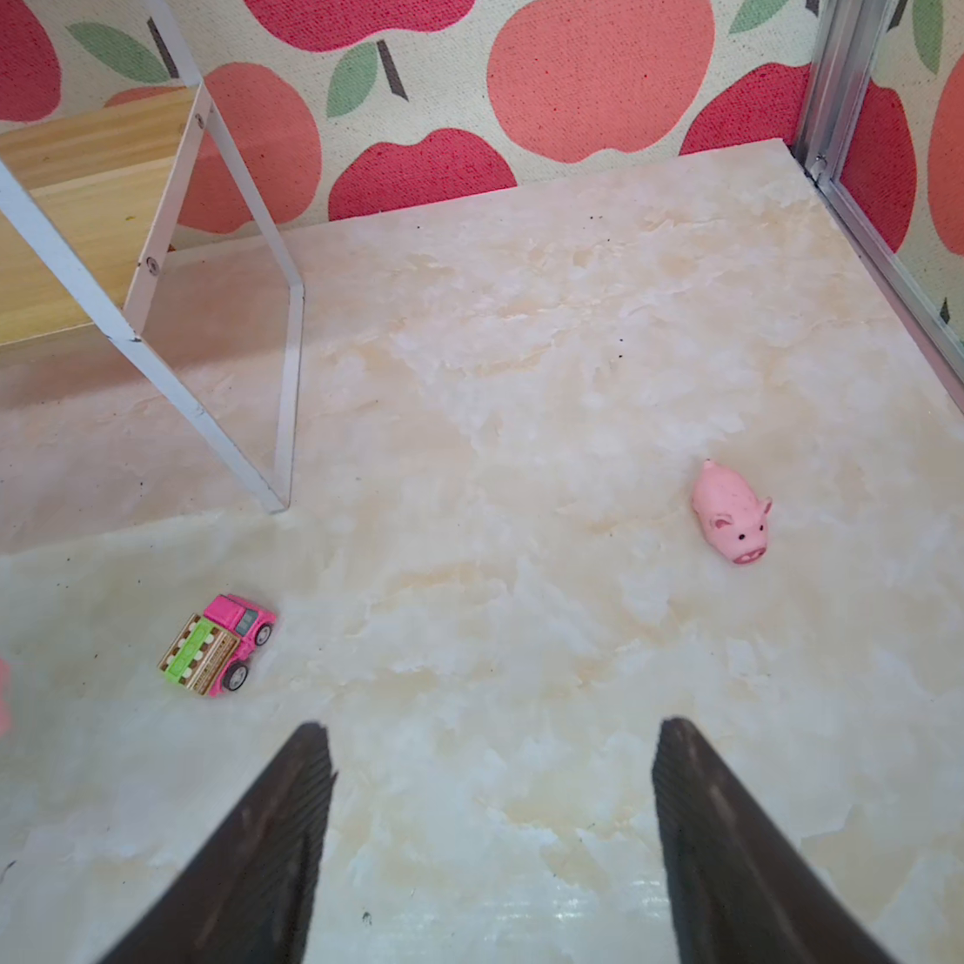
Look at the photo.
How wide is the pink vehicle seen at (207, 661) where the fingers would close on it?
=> 3.6 centimetres.
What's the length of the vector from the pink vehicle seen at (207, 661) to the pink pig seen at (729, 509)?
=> 26.8 centimetres.
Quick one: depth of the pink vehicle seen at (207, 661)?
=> 28.5 centimetres.
